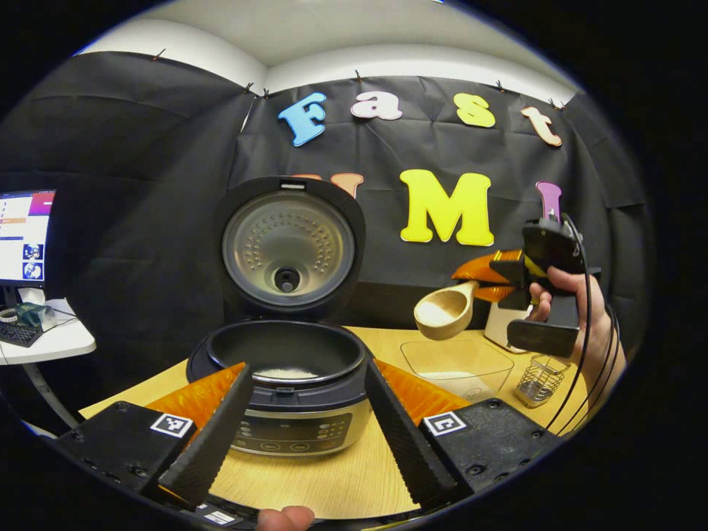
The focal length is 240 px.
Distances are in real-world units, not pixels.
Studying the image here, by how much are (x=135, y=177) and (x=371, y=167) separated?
865 mm

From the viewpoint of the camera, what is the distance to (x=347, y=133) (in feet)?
2.646

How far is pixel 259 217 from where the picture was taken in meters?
0.277

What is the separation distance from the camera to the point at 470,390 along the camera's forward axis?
1.124 ft

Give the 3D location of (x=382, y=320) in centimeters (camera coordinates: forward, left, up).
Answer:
(78.2, -10.2, -21.3)

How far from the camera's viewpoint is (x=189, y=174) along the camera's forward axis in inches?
26.68

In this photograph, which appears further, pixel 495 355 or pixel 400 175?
pixel 400 175

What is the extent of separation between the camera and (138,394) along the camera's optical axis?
18.4cm

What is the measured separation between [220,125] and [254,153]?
24.9 cm

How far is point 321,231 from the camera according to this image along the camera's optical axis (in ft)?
1.016

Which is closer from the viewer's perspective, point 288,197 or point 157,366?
point 288,197

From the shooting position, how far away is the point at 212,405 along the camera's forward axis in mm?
76

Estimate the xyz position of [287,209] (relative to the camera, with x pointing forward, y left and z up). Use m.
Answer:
(0.281, 0.082, 0.081)

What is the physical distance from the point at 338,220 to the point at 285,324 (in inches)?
7.59

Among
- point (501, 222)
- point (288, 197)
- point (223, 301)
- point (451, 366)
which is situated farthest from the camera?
point (223, 301)

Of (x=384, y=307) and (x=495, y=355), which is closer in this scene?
(x=495, y=355)

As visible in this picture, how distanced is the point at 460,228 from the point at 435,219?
0.299ft

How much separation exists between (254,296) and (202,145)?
2.839ft

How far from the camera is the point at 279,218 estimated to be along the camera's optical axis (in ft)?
0.944

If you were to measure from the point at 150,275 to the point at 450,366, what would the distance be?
0.971 meters

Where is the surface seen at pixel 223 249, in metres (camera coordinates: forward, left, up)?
(0.275, 0.172, 0.025)

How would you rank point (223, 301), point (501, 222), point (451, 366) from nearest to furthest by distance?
point (451, 366)
point (501, 222)
point (223, 301)

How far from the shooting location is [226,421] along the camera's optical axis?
0.072 meters
